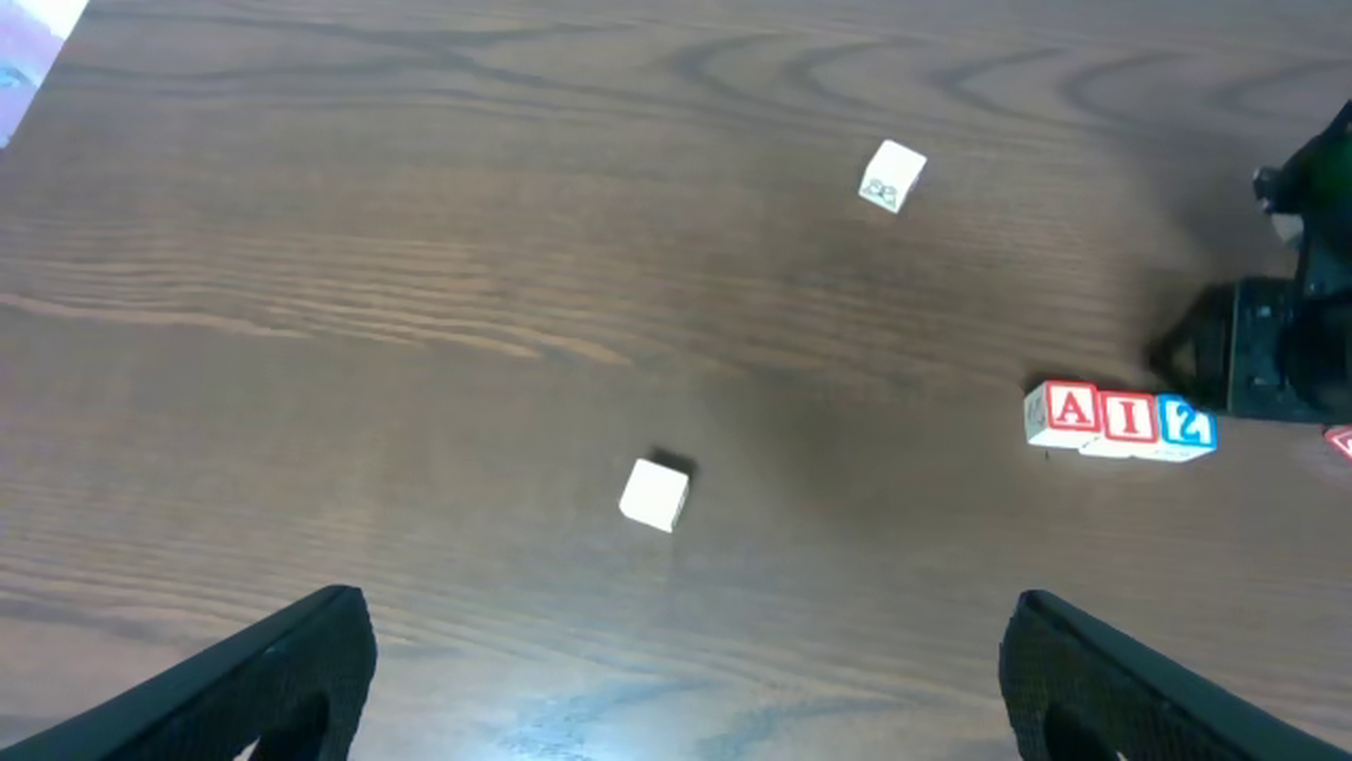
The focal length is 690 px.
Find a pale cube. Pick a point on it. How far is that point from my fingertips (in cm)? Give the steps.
Where the fingertips would meet: at (674, 624), depth: about 9.5 cm
Pale cube: at (892, 174), depth: about 45.0 cm
Forward = object depth - fingertip depth = 45.0 - 9.5 = 35.5 cm
Right of the fingertips: about 13.9 cm
Down from the fingertips: about -17.0 cm
Total distance = sqrt(forward^2 + right^2 + down^2) = sqrt(35.5^2 + 13.9^2 + (-17.0)^2) = 41.7 cm
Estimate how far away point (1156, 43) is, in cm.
51.5
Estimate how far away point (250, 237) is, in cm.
49.1
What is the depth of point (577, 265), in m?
0.47
